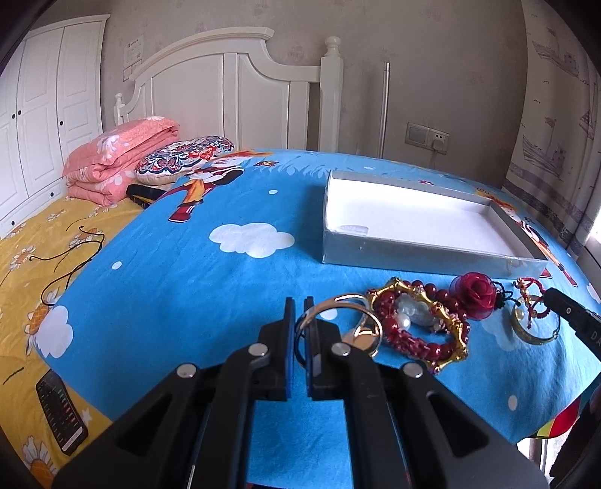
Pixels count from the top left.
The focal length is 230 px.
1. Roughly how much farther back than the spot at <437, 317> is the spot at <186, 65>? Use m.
0.647 meters.
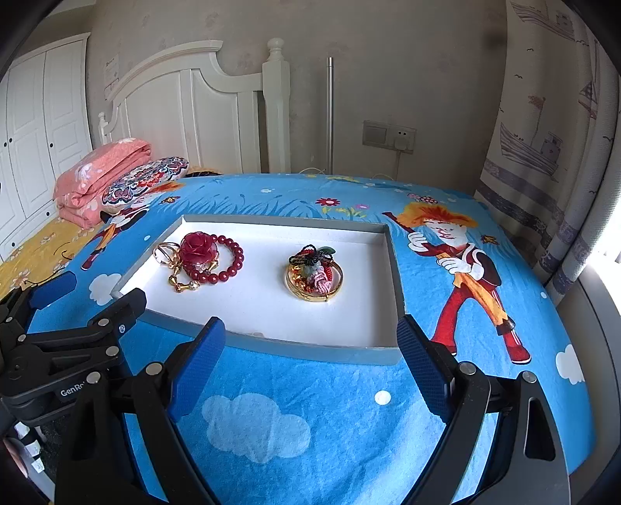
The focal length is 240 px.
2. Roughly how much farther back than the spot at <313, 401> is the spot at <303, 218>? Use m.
0.142 meters.
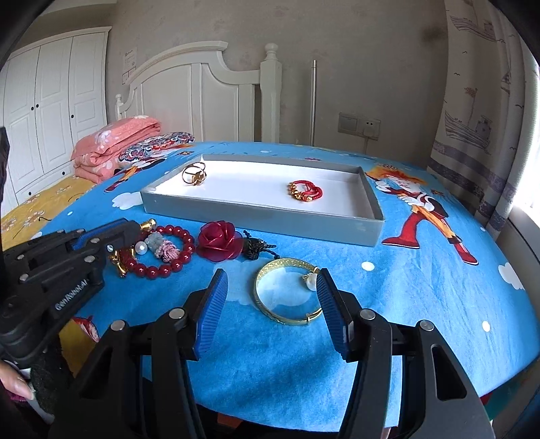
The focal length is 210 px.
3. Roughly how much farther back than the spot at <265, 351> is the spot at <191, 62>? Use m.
0.713 meters.
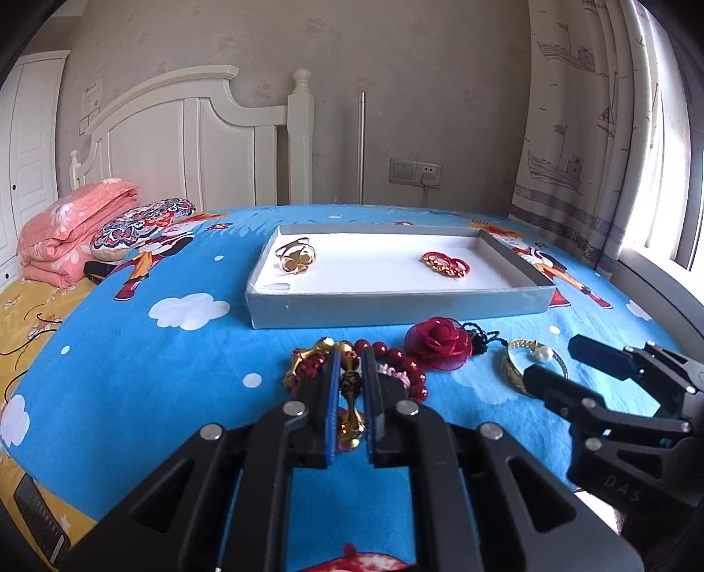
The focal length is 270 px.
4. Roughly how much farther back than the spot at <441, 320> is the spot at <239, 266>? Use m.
0.121 meters.
